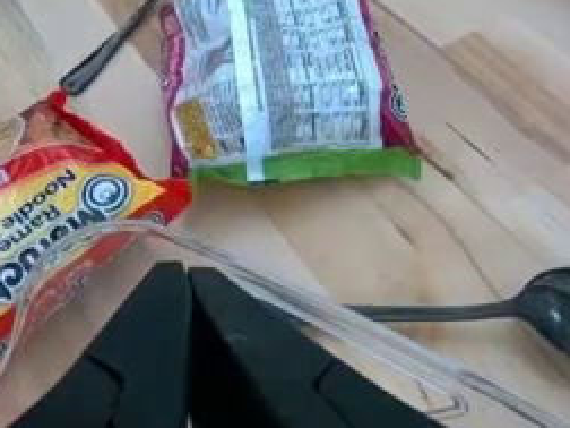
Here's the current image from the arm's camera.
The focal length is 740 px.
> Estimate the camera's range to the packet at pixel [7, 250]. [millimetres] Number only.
296
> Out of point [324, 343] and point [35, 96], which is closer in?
point [324, 343]
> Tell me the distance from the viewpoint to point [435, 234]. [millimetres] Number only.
345
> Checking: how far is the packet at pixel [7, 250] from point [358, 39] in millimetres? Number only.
188
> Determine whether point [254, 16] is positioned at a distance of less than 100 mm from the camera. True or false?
False.
